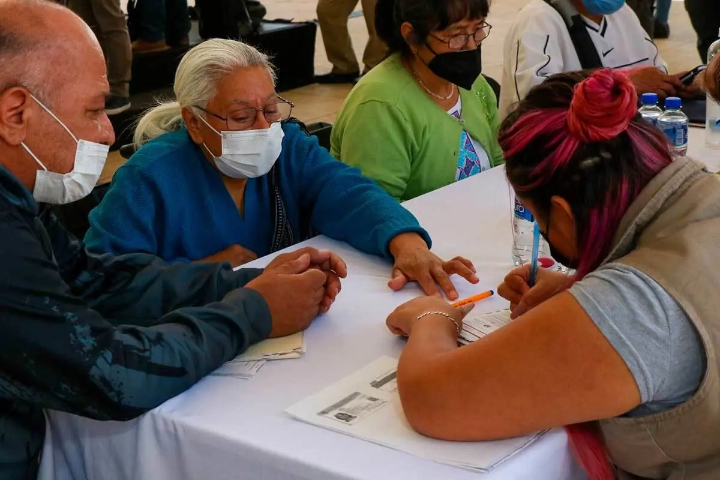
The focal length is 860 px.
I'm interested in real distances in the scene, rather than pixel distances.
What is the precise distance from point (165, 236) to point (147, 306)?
398 millimetres

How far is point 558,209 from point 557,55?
1.94 m

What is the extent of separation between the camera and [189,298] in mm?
1581

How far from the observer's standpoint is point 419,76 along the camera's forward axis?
248 cm

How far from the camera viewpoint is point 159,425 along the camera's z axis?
1.27 m

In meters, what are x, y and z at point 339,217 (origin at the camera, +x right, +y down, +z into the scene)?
(-0.05, -0.05, 1.98)

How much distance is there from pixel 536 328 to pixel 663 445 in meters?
0.25

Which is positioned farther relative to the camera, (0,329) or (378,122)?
(378,122)

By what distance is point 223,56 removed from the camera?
194 centimetres

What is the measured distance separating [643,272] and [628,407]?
0.17 metres

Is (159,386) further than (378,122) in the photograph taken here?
No

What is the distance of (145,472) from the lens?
130 cm

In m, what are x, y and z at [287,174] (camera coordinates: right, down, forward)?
(-0.18, -0.16, 2.12)

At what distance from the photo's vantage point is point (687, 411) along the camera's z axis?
108 cm

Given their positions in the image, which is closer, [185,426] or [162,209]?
[185,426]

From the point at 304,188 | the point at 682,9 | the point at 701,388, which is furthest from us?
the point at 682,9

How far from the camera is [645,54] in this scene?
323cm

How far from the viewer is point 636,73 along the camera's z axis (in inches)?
117

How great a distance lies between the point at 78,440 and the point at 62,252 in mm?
350

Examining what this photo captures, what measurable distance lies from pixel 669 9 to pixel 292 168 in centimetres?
724

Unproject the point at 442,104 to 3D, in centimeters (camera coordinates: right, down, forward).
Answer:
(24, -40, 251)

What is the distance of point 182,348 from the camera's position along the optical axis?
128cm

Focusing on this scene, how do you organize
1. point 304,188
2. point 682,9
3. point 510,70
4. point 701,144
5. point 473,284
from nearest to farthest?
point 473,284, point 304,188, point 701,144, point 510,70, point 682,9
